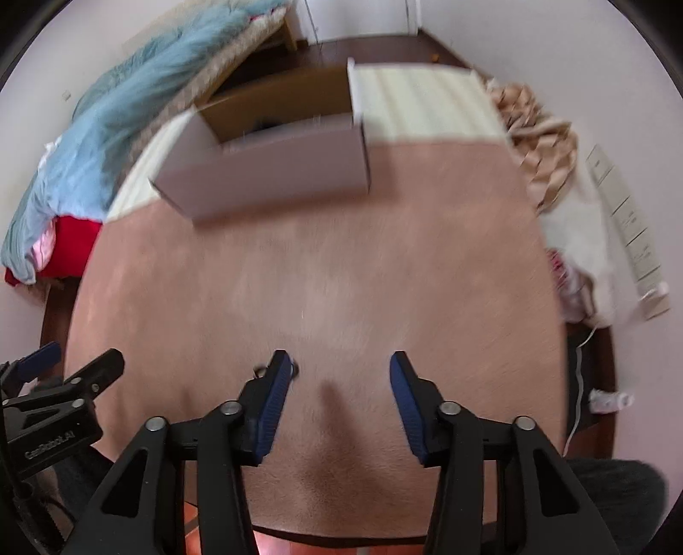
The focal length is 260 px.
Input: Find out if the open box near (273, 170) is farther than 9 inches from the camera
Reply YES or NO.
Output: NO
Input: Is pixel (374, 171) farther from the camera than pixel (487, 279), or is it the other way around?
Output: pixel (374, 171)
Input: Next, the distance between pixel (383, 177) and the open box near (273, 170). [inches] Digits only.
Output: 3.5
Input: Estimate how far pixel (374, 171) lies from pixel (388, 411) in the physical scene. [inches] Digits only.
Output: 7.3
Input: Which is closest to the camera between pixel (280, 457) and pixel (169, 346)?
Output: pixel (280, 457)
Input: Estimate how far from the lens pixel (311, 143) is. [inches] Digits only.
Output: 6.1
Input: distance from camera to pixel (388, 411)? [inches] Digits only.
Output: 5.6
Input: distance from camera to pixel (383, 177)? [inches] Digits only.
Output: 8.0
